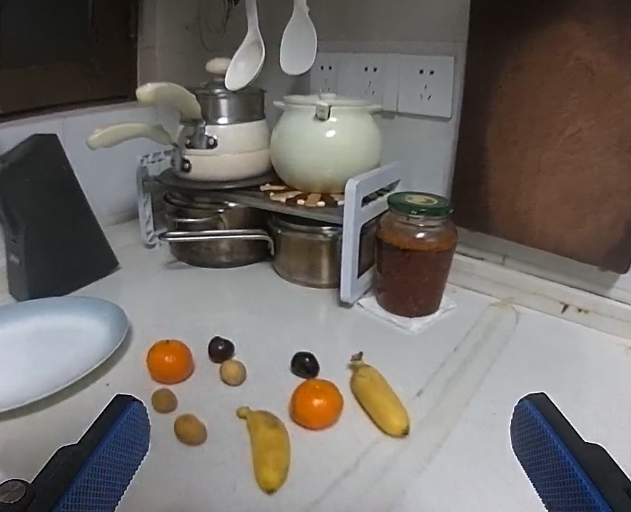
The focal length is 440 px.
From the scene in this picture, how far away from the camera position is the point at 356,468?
325mm

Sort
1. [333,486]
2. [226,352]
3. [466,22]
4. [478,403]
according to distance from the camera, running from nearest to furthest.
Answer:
1. [333,486]
2. [478,403]
3. [226,352]
4. [466,22]

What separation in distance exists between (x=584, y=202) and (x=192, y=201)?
1.812ft

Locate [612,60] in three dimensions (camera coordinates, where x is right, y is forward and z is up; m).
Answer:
(0.356, 0.405, 0.240)

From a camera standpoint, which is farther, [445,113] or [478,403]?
[445,113]

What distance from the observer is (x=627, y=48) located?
388 mm

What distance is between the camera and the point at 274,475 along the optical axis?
29.8 centimetres

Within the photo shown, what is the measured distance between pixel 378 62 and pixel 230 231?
0.342 meters

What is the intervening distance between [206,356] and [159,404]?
99 millimetres

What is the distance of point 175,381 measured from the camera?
1.350ft

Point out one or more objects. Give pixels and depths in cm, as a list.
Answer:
- empty pale blue oval plate (16,356): 42.5 cm
- wooden cutting board (566,106): 46.1 cm

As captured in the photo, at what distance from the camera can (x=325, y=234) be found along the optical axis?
1.933 feet

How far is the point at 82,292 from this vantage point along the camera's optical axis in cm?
59.0

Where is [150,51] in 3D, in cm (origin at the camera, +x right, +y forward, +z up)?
(-30.5, 71.1, 37.8)

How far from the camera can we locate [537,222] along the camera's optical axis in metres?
0.527

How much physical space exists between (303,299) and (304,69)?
1.066 feet

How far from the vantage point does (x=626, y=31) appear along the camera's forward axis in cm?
38.1

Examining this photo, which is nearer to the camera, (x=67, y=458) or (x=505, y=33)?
(x=67, y=458)
